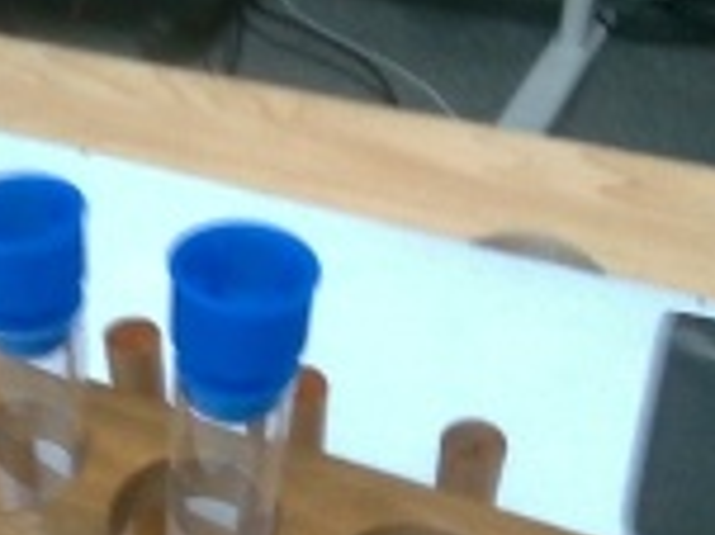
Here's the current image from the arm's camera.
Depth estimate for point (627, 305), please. 304 millimeters
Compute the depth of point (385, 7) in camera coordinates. 1907 millimeters
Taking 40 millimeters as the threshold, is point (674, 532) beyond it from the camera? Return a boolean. true
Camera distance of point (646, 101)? 1642 millimeters
